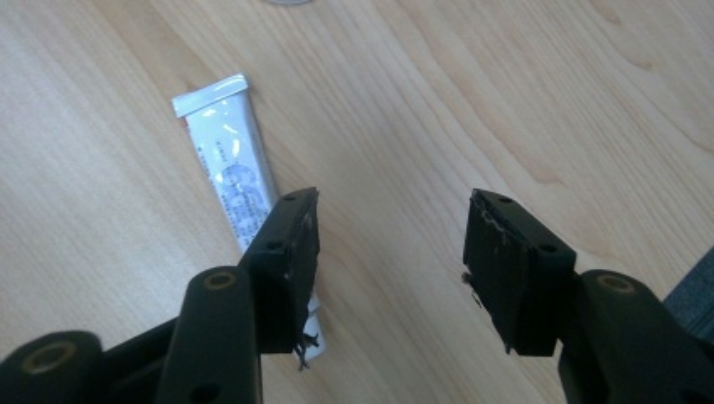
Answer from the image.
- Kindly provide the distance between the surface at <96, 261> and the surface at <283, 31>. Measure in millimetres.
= 136
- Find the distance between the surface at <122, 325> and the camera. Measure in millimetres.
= 156
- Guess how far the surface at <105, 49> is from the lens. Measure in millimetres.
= 164
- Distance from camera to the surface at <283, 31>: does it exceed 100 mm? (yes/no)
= yes
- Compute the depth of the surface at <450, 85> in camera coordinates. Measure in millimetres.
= 195
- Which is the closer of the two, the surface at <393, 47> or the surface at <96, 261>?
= surface at <96, 261>
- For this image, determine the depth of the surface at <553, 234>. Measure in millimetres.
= 77
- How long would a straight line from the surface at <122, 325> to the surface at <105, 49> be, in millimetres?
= 123
